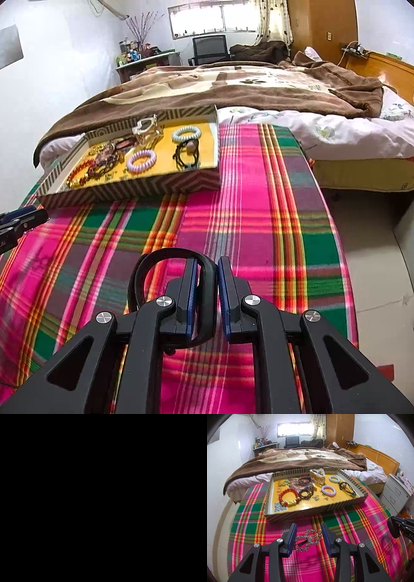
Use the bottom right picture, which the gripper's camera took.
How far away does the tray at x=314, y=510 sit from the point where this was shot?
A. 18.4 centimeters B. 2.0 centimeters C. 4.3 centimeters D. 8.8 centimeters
A

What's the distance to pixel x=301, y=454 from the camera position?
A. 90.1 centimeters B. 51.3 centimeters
A

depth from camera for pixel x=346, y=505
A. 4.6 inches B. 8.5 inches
B

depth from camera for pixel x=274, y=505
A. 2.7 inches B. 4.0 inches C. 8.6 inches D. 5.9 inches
C

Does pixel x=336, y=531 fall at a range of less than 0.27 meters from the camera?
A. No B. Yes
B

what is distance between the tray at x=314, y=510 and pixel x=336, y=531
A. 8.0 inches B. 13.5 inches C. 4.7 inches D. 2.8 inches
D

